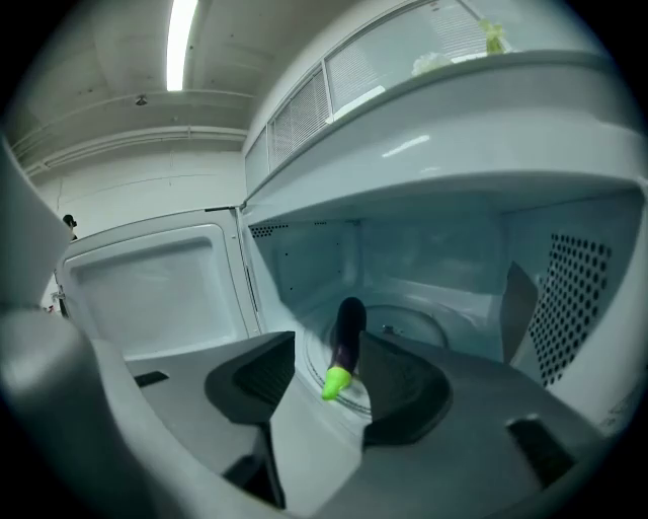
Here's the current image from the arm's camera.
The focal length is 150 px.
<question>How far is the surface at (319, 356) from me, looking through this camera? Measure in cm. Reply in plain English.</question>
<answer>The surface at (319, 356) has a depth from the camera of 18.1 cm.</answer>
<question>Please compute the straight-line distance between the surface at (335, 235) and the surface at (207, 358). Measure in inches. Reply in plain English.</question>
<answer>distance from the surface at (335, 235) to the surface at (207, 358) is roughly 11.9 in</answer>
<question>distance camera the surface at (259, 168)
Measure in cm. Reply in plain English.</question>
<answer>In this image, the depth of the surface at (259, 168) is roughly 187.0 cm.</answer>
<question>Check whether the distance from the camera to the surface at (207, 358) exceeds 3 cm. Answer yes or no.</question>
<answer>yes</answer>
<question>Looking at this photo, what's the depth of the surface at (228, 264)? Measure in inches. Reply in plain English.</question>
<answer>The z-distance from the camera to the surface at (228, 264) is 7.7 in.</answer>
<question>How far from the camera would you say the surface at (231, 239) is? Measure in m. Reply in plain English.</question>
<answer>Relative to the camera, the surface at (231, 239) sits at a depth of 0.193 m.</answer>
